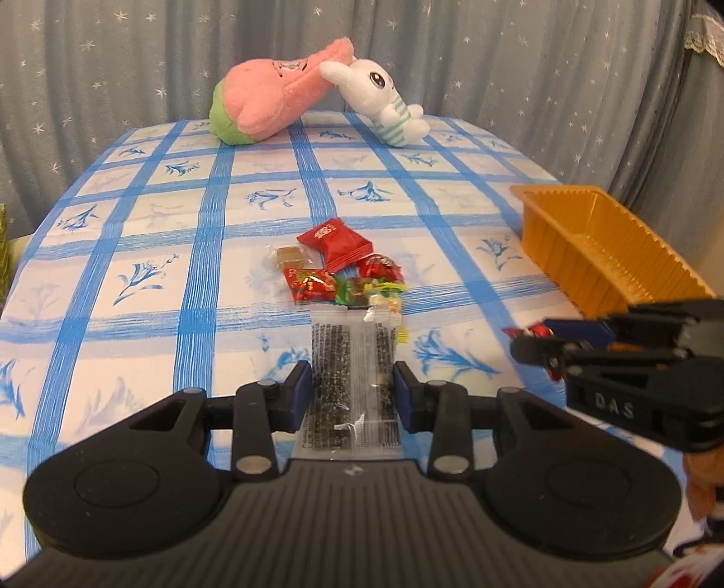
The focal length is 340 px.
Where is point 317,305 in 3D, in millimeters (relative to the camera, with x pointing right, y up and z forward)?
(-26, -14, 248)

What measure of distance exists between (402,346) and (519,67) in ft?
2.787

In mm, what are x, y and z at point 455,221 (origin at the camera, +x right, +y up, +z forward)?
(113, 72, 358)

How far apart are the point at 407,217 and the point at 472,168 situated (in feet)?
0.694

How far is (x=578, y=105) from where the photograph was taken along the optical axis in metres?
0.799

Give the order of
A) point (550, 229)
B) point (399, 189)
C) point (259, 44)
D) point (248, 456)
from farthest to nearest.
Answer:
point (259, 44), point (399, 189), point (550, 229), point (248, 456)

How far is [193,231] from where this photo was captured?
0.975ft

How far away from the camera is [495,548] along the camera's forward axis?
0.122 feet

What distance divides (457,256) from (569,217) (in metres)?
0.185

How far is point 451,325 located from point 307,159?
30.4 centimetres

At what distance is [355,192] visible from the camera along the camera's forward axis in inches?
14.70

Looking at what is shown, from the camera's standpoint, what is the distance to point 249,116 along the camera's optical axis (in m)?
0.381

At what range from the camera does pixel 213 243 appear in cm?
28.8

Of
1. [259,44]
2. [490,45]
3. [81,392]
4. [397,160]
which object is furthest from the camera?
[490,45]

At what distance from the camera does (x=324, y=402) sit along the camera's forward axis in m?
0.136

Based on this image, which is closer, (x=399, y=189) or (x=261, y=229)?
(x=261, y=229)

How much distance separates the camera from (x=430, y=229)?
0.339 meters

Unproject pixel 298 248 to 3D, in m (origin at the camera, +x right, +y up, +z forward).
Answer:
(-0.046, 0.033, 0.285)

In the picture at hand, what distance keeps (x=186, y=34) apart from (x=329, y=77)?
0.376 metres

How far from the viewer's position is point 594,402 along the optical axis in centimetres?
11.0

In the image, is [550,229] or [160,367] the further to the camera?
[550,229]

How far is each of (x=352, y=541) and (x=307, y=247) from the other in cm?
26.4

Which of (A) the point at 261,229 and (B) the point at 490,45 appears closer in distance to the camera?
(A) the point at 261,229
